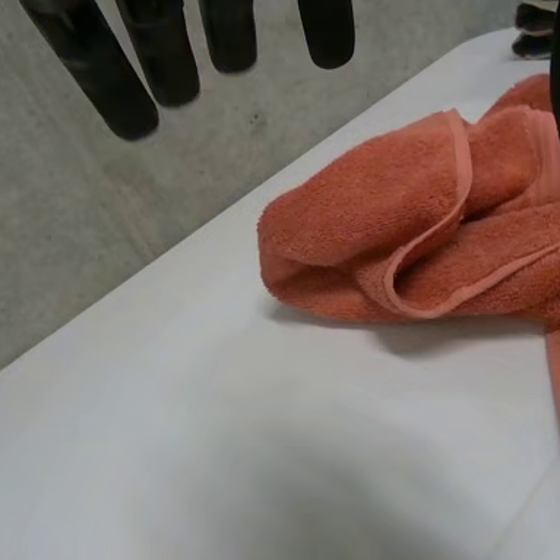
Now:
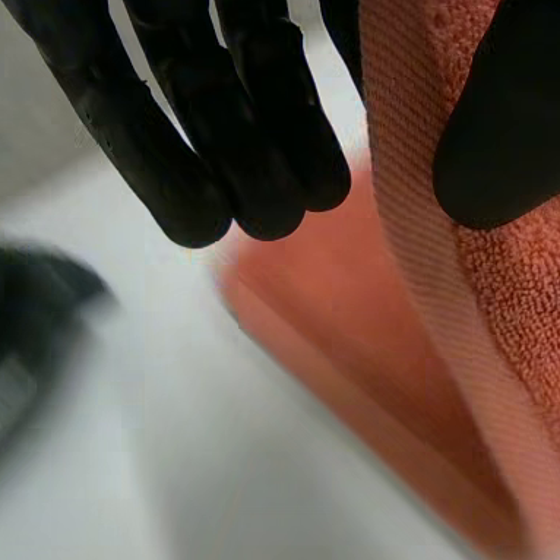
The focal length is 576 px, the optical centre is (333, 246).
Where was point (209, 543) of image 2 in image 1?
out of view
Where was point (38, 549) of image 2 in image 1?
out of view
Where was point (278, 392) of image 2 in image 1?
out of view
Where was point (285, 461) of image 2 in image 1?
out of view
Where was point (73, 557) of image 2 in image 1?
out of view
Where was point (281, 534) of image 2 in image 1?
out of view
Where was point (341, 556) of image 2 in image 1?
out of view
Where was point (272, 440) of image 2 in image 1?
out of view
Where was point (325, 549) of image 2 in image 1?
out of view
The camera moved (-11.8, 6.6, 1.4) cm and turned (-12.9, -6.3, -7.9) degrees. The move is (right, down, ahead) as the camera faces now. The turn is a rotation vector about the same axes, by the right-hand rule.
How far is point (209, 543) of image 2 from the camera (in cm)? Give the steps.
In image 1: out of view, so can't triangulate
Depth ≈ 21.6 cm
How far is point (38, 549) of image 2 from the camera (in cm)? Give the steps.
In image 1: out of view, so can't triangulate
Depth ≈ 23.2 cm
